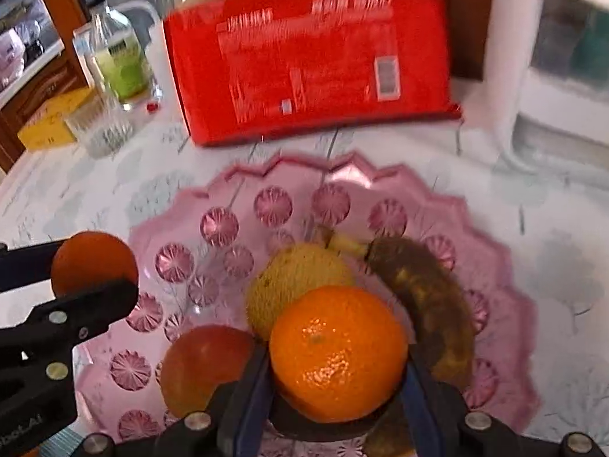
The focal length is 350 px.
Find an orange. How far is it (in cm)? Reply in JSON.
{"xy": [339, 344], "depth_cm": 9.7}
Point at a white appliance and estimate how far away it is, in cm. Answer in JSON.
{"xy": [600, 93], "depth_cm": 20.3}
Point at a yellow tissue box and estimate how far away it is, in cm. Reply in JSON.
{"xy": [43, 132], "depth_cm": 42.6}
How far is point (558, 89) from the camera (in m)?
0.210
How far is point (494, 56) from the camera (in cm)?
28.7
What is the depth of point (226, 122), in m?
0.331
